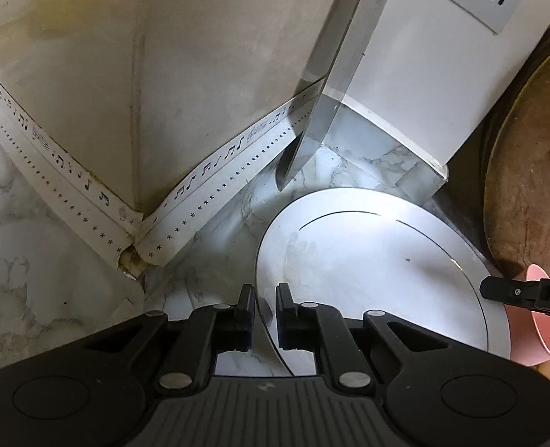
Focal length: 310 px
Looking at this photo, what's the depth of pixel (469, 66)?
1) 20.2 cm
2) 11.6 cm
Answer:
1
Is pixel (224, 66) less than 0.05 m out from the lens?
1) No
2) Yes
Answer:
1
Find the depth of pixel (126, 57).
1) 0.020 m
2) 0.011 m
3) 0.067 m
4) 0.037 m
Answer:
3
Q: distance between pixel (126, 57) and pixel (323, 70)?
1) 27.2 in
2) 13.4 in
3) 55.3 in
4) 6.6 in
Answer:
4
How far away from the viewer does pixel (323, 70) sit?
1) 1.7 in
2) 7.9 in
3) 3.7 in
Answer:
2
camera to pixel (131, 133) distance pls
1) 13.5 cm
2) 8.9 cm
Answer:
2
